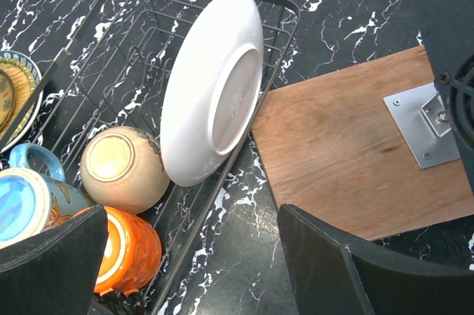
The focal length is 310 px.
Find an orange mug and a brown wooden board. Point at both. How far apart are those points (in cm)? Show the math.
Orange mug: at (130, 266), depth ≈ 28.4 cm
Brown wooden board: at (342, 168), depth ≈ 36.7 cm
Gap across the image ≈ 25.6 cm
Depth gap = 36.7 - 28.4 = 8.3 cm
Distance = √(gap across the image² + depth gap²) = √(25.6² + 8.3²) = 26.9 cm
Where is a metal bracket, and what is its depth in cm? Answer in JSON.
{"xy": [414, 105], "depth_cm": 37.2}
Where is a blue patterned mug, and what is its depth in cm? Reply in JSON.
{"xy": [26, 201], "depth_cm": 28.5}
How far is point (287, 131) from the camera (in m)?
0.394
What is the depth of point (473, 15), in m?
0.095
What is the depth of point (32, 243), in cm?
9.3
